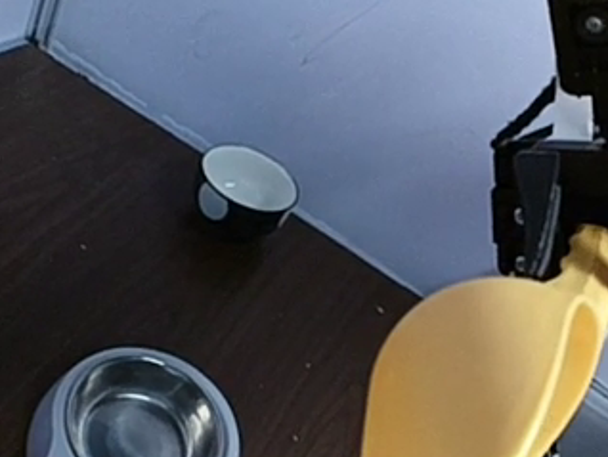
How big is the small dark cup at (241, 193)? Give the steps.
Real size: about 11.0 cm
Endpoints: (197, 193), (297, 193)
Apparent size = 297 - 197 = 100 px
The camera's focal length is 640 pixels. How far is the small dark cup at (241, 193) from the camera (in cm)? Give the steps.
Distance from the camera = focal length * real size / apparent size = 640 * 11.0 / 100 = 70.4 cm
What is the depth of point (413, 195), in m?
0.791
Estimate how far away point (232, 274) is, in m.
0.657
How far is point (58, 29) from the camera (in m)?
0.818
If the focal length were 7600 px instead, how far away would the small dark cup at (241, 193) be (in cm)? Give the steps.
Distance from the camera = focal length * real size / apparent size = 7600 * 11.0 / 100 = 836.0 cm
